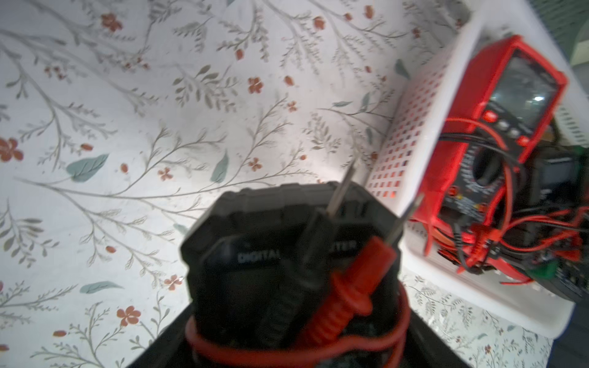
Let me know the depth of the spot at pixel (409, 350).
1. 25.5 cm
2. 3.3 cm
3. 12.9 cm
4. 6.5 cm
Answer: 4
How far would I have to move to get from the spot at pixel (145, 306) to the spot at pixel (126, 206) in a straight line?
1. 9.5 cm
2. 16.4 cm
Answer: 1
If I'm looking through this camera, how far away is the spot at pixel (145, 306)?
1. 20.4 cm
2. 32.1 cm
3. 50.3 cm
Answer: 1
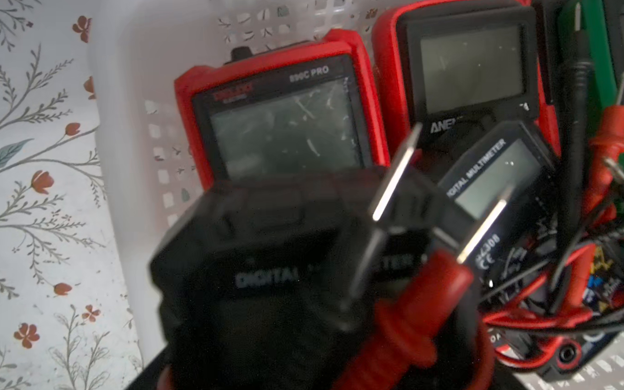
Let me know the depth of the spot at pixel (439, 127).
1. 9.3 cm
2. 15.2 cm
3. 5.8 cm
Answer: 2
How far would I have to move to get from the spot at pixel (599, 330) to the spot at pixel (439, 127) in a straight line?
1. 4.4 cm
2. 10.0 cm
3. 15.1 cm
4. 6.6 cm
Answer: 2
If I'm looking through this camera, how far away is the spot at pixel (222, 153)?
1. 22.6 cm
2. 12.8 cm
3. 40.0 cm
Answer: 2
